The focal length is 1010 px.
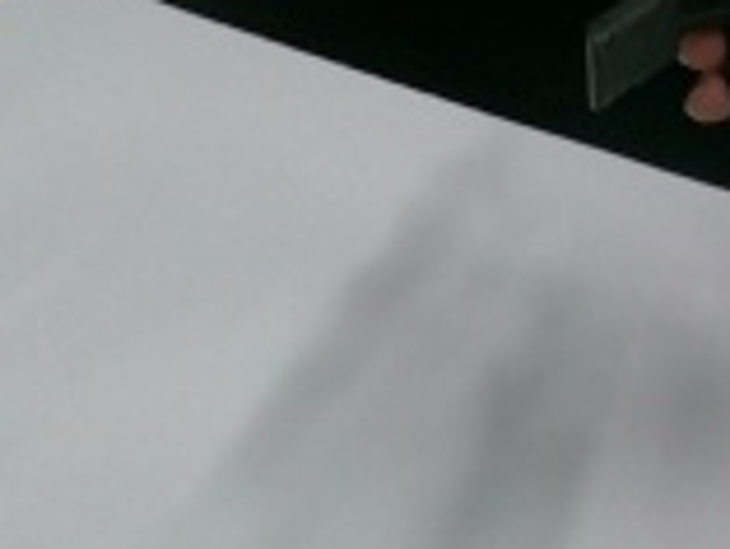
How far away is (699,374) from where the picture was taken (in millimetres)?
480

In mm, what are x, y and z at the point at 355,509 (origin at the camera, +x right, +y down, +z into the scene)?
(-5, 85, 372)

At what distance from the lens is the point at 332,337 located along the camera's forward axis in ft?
1.455

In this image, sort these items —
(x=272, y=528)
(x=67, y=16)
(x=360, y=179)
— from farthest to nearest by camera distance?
(x=67, y=16)
(x=360, y=179)
(x=272, y=528)

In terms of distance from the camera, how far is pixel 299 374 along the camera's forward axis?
1.376 ft

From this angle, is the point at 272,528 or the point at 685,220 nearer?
the point at 272,528

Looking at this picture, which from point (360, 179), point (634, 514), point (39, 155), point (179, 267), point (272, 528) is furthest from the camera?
point (360, 179)

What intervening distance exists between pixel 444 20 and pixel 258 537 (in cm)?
94.7

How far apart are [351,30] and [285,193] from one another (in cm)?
78.2

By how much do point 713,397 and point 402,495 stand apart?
16.5 cm

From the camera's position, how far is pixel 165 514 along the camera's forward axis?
349mm

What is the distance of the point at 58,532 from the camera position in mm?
332

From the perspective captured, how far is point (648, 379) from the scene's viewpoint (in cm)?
47.0

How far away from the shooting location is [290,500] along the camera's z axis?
0.368 m

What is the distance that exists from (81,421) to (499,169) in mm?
305

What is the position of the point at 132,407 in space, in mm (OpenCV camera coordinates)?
(-90, 51, 383)

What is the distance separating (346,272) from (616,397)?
129 mm

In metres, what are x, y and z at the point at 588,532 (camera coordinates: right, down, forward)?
(0.079, 0.094, 0.390)

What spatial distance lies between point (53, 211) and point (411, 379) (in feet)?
0.609

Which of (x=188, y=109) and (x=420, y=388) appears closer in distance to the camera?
(x=420, y=388)

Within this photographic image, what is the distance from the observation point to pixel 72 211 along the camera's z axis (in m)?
0.471

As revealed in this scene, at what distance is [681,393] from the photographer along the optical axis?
46.8 cm

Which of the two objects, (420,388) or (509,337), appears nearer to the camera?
(420,388)
